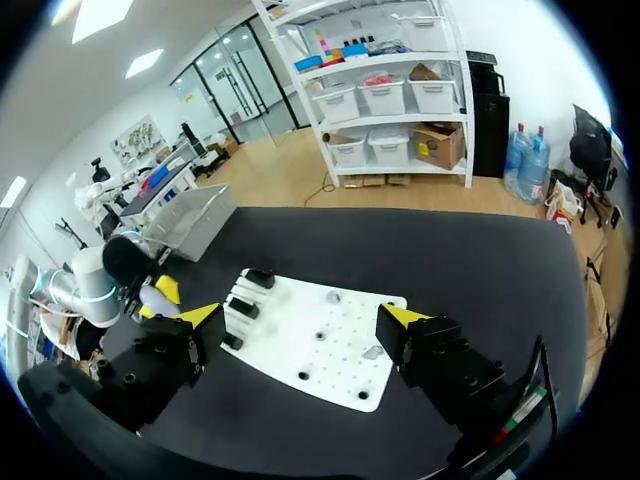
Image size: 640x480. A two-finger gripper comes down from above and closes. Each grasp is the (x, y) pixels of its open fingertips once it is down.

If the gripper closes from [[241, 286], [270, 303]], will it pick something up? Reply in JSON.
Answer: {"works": false, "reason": "misses"}

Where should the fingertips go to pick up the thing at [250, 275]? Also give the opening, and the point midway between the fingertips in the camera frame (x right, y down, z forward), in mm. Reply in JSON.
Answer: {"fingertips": [[256, 298], [270, 267]], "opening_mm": 64, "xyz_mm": [-76, 85, 354]}

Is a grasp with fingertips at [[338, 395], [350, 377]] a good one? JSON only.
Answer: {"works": false, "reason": "misses"}

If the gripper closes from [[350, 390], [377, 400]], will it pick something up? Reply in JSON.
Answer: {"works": true}

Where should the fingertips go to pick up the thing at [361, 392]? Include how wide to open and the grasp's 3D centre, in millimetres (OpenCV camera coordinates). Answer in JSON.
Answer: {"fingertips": [[357, 407], [370, 384]], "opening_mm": 33, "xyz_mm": [65, 188, 185]}

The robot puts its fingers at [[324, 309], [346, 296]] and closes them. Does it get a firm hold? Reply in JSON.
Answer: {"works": true}

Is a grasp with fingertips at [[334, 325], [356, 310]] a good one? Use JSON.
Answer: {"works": false, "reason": "misses"}

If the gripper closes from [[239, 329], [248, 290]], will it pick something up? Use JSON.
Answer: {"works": true}

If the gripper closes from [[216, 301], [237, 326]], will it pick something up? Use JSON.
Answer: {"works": false, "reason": "misses"}

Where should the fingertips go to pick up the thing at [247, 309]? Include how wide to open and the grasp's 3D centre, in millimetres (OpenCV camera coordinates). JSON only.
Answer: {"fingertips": [[242, 321], [253, 300]], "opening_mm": 42, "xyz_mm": [-98, 128, 322]}

